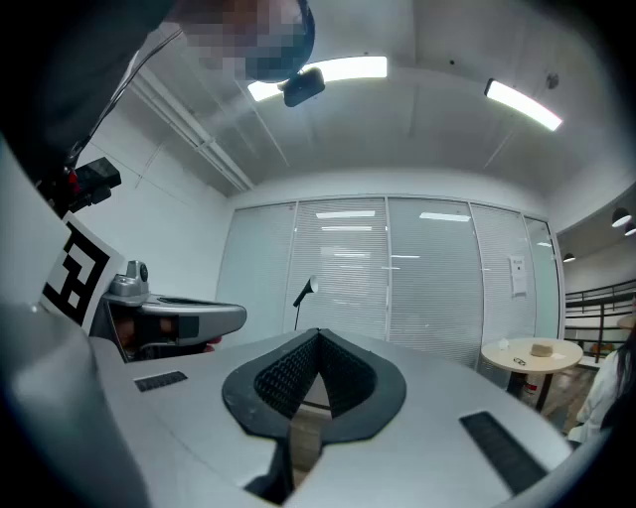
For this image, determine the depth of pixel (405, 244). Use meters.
About 1.391 m from the camera.
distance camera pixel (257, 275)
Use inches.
Pixel (257, 275) sits about 65.7 in away.
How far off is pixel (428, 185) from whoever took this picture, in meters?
Maybe 1.473 m.
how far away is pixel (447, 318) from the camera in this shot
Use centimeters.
Its depth is about 110.9 cm.
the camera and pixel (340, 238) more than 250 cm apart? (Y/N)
N
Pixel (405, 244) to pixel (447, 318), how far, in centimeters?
Estimated: 84.0 cm.
